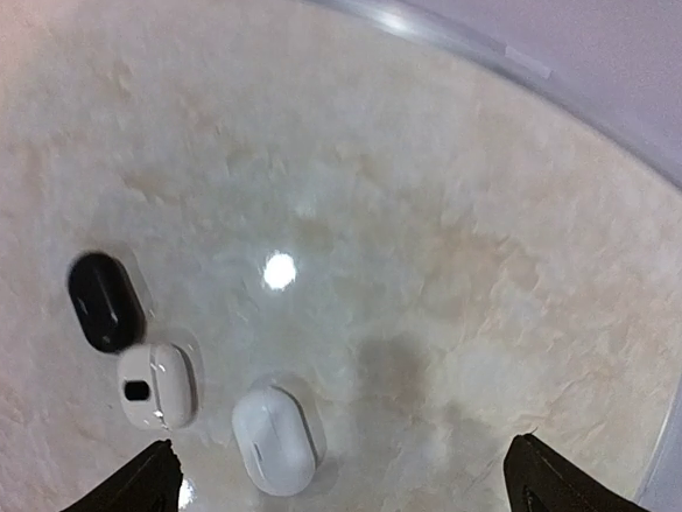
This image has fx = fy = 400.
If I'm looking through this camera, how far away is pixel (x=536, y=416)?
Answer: About 23.0 centimeters.
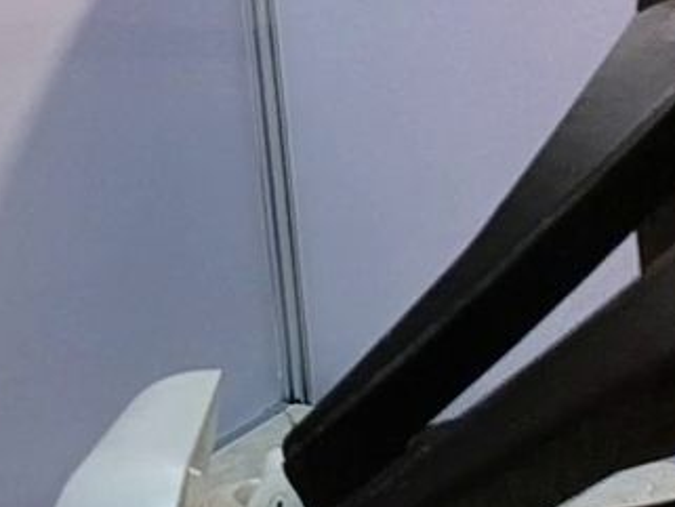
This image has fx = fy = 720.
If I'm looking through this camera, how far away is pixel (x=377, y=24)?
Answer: About 87.6 centimeters.
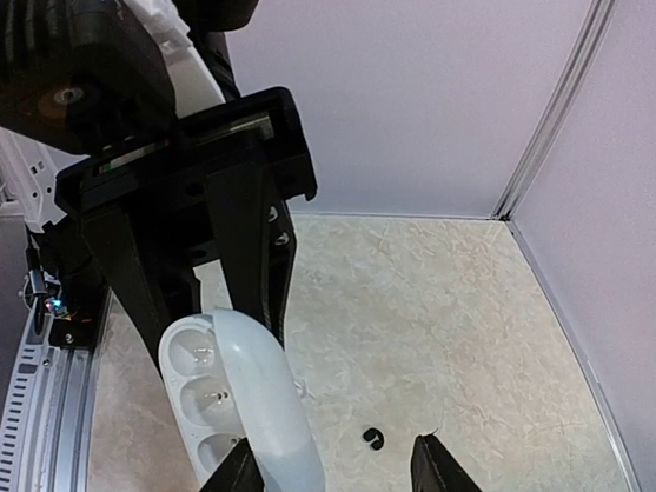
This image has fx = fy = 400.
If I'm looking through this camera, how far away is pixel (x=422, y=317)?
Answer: About 57.0 centimeters.
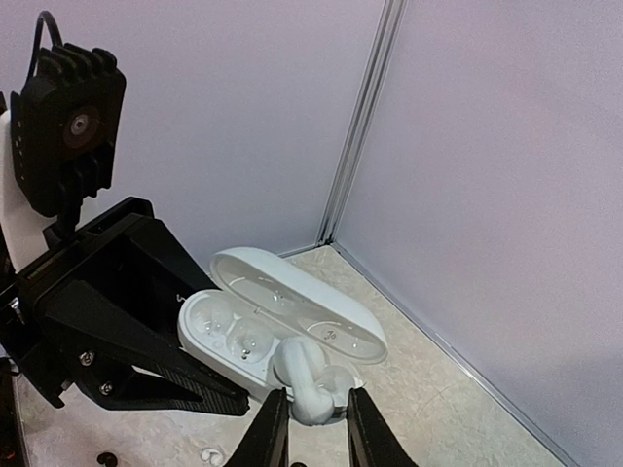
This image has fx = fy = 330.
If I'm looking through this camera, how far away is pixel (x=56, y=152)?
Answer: About 7.9 centimeters.
